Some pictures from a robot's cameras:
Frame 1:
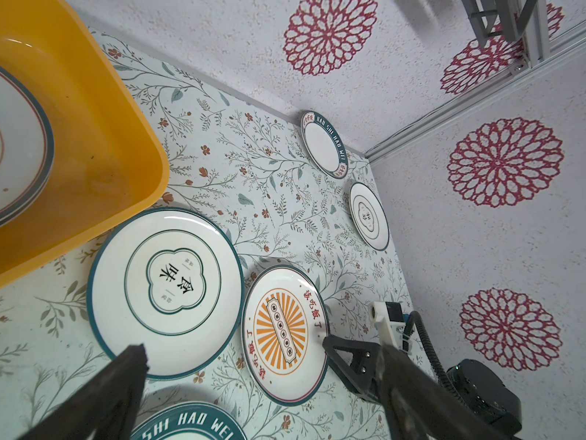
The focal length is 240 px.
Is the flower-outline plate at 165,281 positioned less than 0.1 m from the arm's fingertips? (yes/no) No
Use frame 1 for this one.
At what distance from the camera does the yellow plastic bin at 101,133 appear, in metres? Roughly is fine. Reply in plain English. The yellow plastic bin at 101,133 appears at a camera distance of 0.30 m.
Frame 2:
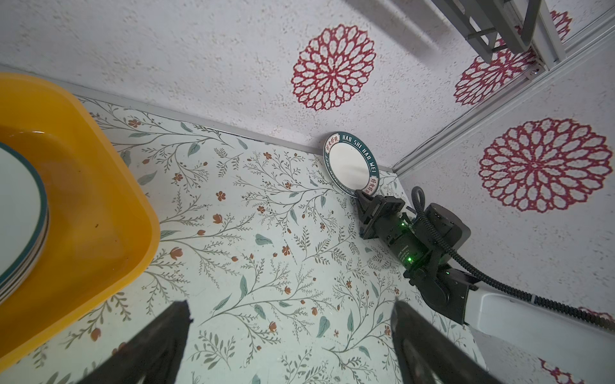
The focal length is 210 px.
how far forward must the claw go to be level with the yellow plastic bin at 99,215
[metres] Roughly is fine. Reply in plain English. The gripper's remaining advance to be level with the yellow plastic bin at 99,215 is 0.16 m.
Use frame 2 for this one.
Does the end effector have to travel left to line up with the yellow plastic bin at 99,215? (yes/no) Yes
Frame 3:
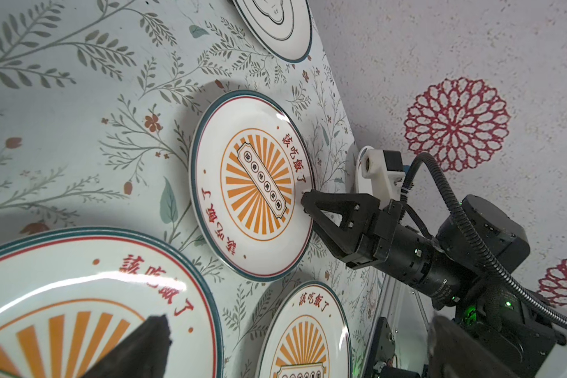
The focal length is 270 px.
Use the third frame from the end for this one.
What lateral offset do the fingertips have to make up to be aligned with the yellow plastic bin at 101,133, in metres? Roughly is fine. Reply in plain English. The left/right gap between the gripper fingers and the yellow plastic bin at 101,133 measures 0.19 m to the left.
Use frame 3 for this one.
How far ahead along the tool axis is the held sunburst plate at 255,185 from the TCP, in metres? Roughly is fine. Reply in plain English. The held sunburst plate at 255,185 lies ahead of the gripper tips, along the gripper axis, by 0.20 m.
